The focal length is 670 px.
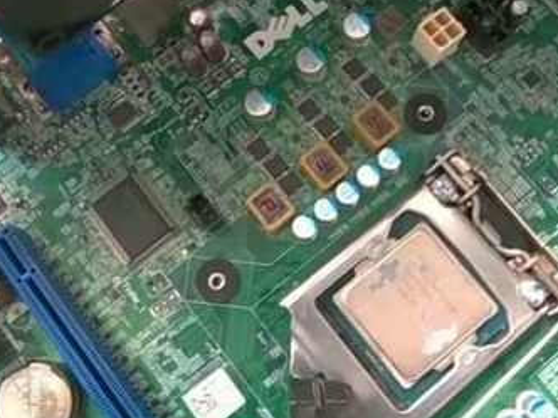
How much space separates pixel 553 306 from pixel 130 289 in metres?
0.11

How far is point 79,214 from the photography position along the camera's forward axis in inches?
7.15

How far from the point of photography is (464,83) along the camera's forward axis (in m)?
0.18

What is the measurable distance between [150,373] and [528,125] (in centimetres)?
12.1

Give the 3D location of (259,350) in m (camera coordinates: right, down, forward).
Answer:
(-0.005, 0.036, 0.176)

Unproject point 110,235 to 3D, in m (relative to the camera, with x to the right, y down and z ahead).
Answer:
(-0.046, 0.007, 0.180)

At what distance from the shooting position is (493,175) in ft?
0.59

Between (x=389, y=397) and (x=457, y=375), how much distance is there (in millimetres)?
18

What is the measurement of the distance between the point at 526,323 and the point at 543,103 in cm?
6.0

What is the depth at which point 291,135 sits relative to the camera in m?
0.18

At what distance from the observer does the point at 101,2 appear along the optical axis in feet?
0.44

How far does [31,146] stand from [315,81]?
0.267 feet

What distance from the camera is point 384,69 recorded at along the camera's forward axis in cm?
18.4

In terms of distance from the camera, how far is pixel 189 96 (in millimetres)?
185

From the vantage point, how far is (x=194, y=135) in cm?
18.3

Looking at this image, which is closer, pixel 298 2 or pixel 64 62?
pixel 64 62

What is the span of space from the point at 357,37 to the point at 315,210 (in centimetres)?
4.8

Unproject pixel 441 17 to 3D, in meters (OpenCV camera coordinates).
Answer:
(0.044, -0.052, 0.176)

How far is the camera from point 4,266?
0.17 metres
